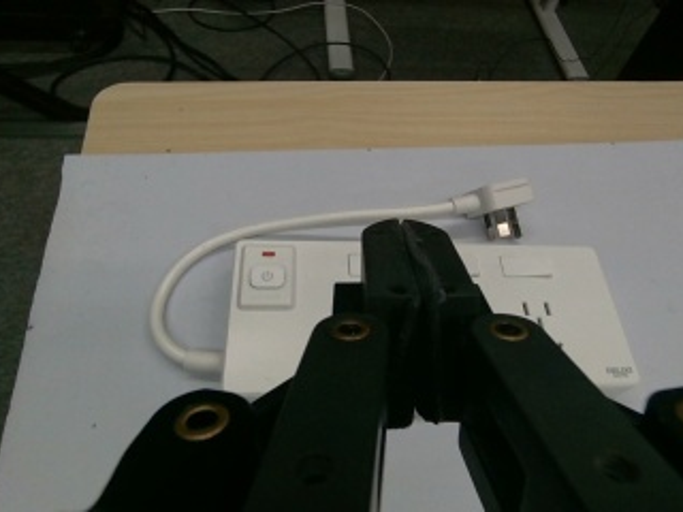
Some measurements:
Operator: distance camera the angled plug located at (500, 201)
I need it in cm. Number only.
Robot: 27.6
Operator: What depth would a depth sensor at the camera report for the spot at (519, 88)? I need it in cm. Number only.
Robot: 41.8
Operator: Of the two, the spot at (487, 24) and the spot at (257, 306), which one is farther back?
Robot: spot at (487, 24)
Operator: i need the depth for the red-marked rocker switch located at (265, 282)
I need it in cm. Number only.
Robot: 24.3
Operator: How far away from the viewer does the spot at (163, 210) sit? I need it in cm. Number only.
Robot: 29.4
